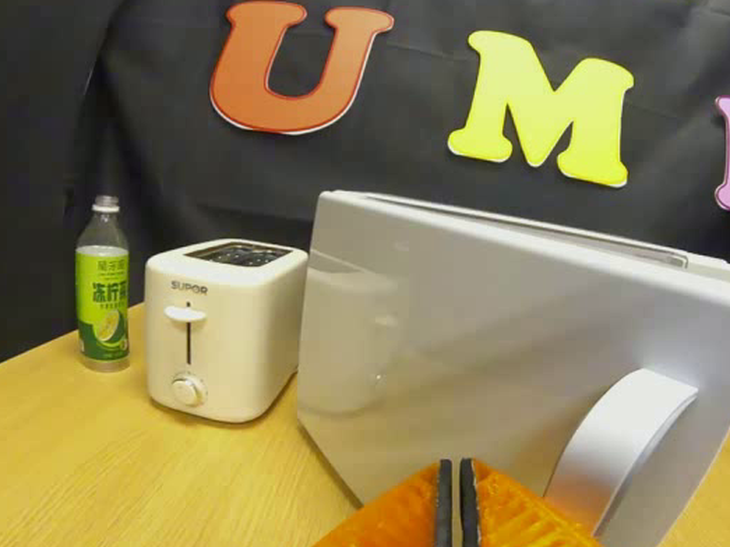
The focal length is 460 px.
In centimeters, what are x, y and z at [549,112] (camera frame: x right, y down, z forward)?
(32.2, -33.8, 71.2)

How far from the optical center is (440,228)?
0.659 ft

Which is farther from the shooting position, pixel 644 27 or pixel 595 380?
pixel 644 27

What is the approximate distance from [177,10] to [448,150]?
616mm

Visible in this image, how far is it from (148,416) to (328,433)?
18.5cm

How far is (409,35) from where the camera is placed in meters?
0.70

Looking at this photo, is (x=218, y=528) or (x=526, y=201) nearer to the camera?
(x=218, y=528)

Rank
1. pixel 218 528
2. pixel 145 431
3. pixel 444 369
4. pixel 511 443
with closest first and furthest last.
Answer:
pixel 511 443, pixel 444 369, pixel 218 528, pixel 145 431

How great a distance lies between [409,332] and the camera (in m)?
0.22

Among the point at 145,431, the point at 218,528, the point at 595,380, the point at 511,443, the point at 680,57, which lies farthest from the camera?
the point at 680,57

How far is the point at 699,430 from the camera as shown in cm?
9.9

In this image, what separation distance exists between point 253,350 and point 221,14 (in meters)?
0.71

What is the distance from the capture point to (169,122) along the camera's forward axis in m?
0.70

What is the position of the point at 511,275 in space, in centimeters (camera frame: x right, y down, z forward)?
(5.6, 0.1, 16.5)

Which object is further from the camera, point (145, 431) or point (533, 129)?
point (533, 129)

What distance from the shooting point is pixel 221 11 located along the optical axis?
0.67 metres

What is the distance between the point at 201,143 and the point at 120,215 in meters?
0.21

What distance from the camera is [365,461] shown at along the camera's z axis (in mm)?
268

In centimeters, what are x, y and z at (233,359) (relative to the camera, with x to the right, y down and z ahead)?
(-11.8, 8.3, 37.5)

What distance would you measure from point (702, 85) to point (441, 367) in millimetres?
941

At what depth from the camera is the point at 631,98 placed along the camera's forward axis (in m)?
0.69

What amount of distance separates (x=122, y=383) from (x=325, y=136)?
53.1 cm

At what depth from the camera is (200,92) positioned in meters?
0.70
